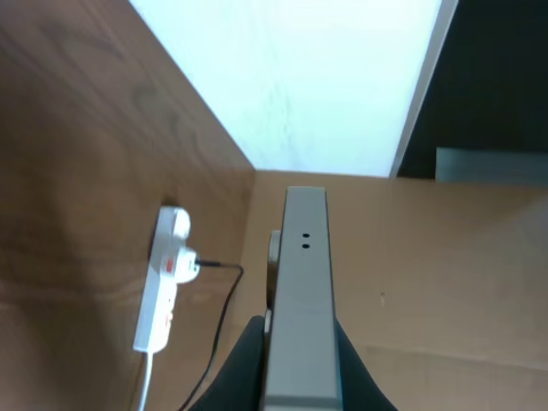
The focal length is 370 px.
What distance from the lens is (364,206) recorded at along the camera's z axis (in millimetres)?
915

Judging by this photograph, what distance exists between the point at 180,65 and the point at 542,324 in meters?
0.870

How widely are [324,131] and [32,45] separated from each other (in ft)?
1.685

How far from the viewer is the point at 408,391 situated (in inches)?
30.77

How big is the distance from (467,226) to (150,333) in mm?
710

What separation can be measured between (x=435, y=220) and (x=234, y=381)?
0.888 m

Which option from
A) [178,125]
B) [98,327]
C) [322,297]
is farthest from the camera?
[178,125]

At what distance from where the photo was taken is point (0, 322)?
32.5 cm

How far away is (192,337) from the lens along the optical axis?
28.18 inches

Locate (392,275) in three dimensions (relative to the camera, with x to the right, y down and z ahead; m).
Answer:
(0.277, 0.164, 0.852)

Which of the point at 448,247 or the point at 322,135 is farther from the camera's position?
the point at 448,247

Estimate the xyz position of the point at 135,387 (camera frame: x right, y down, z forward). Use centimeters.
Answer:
(-19.8, 26.1, 54.0)

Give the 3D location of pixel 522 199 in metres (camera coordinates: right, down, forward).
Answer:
(0.580, -0.015, 0.827)

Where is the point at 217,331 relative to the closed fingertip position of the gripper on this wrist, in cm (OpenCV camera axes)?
(-13.2, 25.2, 75.4)

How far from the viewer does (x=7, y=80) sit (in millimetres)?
312

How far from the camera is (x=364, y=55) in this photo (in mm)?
484

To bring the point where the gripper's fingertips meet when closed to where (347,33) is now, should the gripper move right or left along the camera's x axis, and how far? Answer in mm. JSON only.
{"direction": "right", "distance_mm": 86}

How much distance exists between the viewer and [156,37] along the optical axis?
0.515 m

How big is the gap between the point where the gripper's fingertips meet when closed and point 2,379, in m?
0.357

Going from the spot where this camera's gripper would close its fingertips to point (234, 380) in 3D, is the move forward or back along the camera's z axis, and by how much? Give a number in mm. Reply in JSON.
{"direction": "back", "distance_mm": 31}

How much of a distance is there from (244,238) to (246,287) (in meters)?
0.127

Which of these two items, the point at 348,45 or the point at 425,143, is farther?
the point at 425,143

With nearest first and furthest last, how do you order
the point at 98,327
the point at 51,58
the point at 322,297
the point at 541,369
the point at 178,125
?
the point at 322,297 → the point at 51,58 → the point at 98,327 → the point at 178,125 → the point at 541,369

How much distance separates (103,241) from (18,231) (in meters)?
0.116

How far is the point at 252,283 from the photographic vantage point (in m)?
0.947

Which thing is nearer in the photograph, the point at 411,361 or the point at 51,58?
the point at 51,58

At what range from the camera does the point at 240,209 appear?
0.942 m
